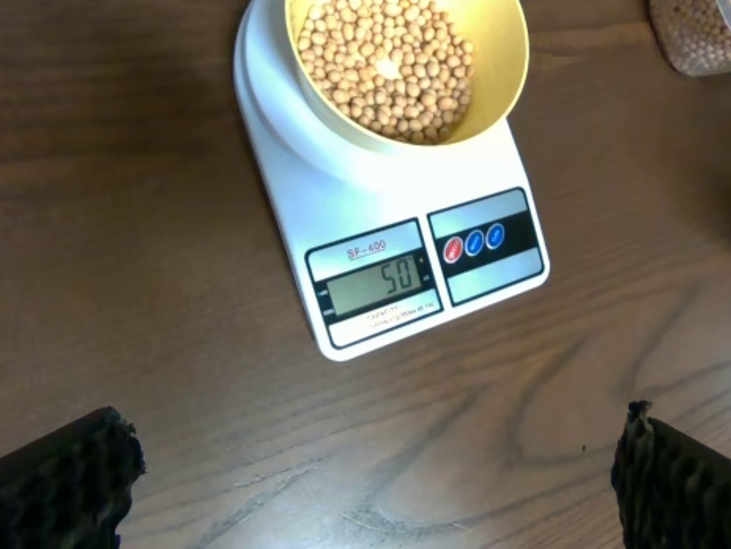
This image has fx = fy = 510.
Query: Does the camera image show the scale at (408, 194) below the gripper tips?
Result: no
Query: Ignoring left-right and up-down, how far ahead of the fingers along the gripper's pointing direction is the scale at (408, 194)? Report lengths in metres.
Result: 0.203 m
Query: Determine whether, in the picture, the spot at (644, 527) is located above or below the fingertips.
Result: below
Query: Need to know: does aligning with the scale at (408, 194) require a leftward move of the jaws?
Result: no
